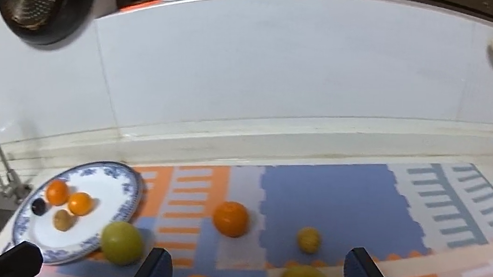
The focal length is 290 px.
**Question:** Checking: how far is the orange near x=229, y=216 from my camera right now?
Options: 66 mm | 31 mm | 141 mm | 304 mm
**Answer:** 304 mm

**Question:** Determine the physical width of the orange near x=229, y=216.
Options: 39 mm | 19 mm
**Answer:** 39 mm

